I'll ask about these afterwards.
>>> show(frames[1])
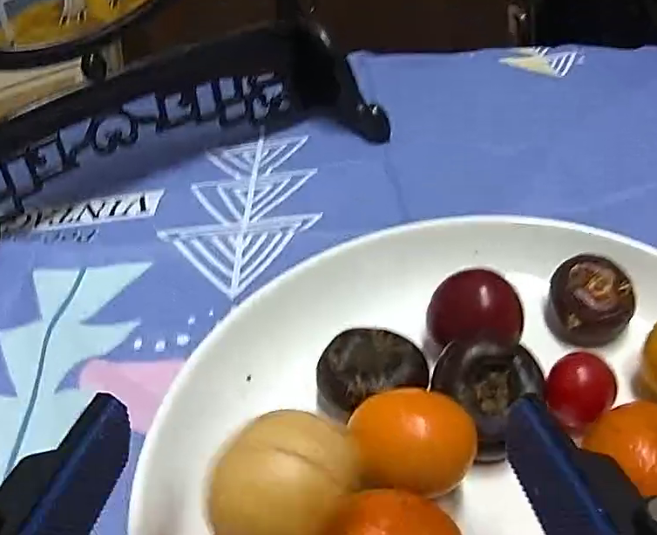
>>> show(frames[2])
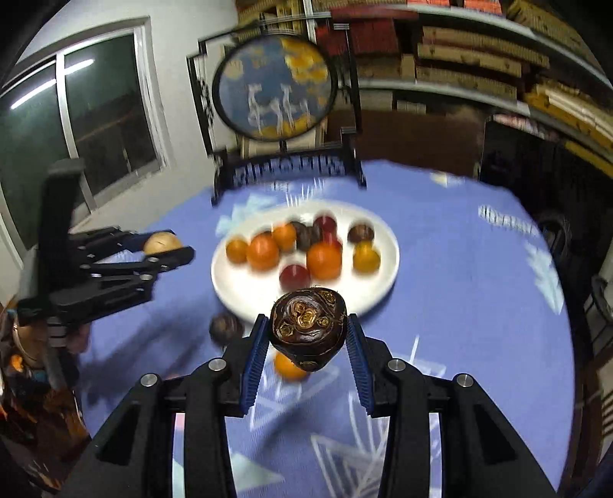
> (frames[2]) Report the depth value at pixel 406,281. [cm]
~29.4 cm
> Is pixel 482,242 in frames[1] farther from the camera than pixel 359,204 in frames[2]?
No
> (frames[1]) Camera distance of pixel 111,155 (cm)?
~38.1 cm
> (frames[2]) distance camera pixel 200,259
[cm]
~38.4 cm
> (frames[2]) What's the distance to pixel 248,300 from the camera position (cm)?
~29.2 cm
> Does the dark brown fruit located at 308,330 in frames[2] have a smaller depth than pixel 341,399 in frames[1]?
Yes
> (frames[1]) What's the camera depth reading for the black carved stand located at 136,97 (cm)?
~36.6 cm
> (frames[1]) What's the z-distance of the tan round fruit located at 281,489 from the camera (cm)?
~11.3 cm
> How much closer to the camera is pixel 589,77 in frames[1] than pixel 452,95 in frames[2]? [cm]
30.9 cm
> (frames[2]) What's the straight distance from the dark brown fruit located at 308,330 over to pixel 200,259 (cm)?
~33.8 cm
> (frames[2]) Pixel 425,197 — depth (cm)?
~47.0 cm
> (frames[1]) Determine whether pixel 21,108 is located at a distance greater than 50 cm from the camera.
No
